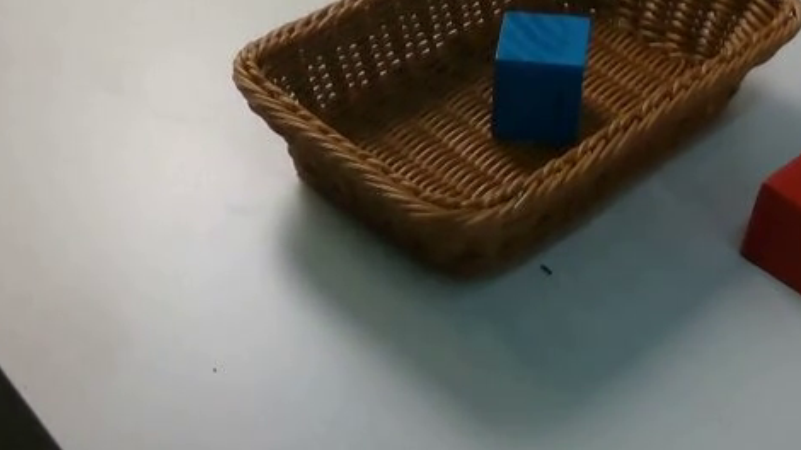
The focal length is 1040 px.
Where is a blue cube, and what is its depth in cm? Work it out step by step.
Pixel: (541, 55)
Edges: (532, 141), (546, 14)
Apparent size = √((546 - 532)² + (141 - 14)²) = 128 px
Real size ≈ 7.1 cm
Depth = focal length · real size / apparent size = 1040 · 7.1 / 128 = 57.7 cm
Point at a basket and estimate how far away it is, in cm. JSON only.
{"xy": [374, 82], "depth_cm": 62.7}
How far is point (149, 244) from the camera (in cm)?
56.4
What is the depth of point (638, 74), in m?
0.66
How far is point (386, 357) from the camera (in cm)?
51.3
